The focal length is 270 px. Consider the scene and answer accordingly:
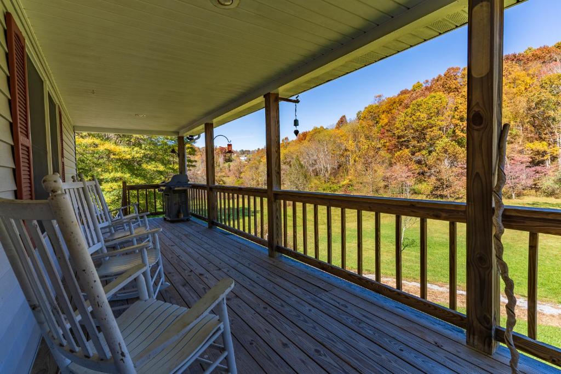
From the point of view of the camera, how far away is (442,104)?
9312 millimetres

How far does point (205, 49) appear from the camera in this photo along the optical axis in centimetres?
271

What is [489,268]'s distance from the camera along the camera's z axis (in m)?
1.61

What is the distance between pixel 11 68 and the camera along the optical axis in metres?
1.67

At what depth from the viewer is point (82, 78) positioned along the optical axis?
3.42 m

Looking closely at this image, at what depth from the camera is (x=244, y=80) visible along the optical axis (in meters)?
3.60

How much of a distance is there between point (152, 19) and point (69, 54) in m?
1.25

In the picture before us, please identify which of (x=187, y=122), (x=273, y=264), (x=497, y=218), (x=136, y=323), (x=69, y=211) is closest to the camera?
(x=69, y=211)

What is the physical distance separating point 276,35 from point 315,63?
2.17 ft

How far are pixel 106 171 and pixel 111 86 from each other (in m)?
9.95

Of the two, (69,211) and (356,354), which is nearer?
(69,211)

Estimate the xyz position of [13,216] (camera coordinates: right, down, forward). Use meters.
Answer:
(-0.71, 0.08, 0.72)

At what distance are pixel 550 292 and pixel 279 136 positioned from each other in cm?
825

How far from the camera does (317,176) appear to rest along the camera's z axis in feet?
40.8

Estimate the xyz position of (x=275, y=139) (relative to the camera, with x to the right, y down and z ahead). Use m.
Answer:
(-0.07, -0.64, 3.63)

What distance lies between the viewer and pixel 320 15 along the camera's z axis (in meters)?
2.16

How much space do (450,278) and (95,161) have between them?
13.8 m

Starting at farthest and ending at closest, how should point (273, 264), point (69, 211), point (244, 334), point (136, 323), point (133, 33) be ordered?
point (273, 264), point (133, 33), point (244, 334), point (136, 323), point (69, 211)

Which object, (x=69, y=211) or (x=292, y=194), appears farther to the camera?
(x=292, y=194)

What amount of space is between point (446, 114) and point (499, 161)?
909 cm

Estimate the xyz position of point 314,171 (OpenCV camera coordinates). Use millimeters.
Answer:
(1569, -714, 12555)

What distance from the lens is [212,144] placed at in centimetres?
570

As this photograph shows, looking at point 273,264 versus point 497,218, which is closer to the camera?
point 497,218
